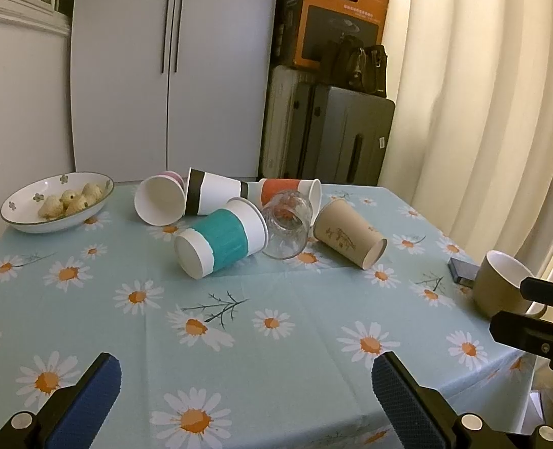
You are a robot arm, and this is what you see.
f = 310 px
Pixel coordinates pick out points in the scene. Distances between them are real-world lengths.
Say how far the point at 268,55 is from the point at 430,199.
105.9 centimetres
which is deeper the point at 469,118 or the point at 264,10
The point at 264,10
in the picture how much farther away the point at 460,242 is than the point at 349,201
38.6 centimetres
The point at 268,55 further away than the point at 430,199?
Yes
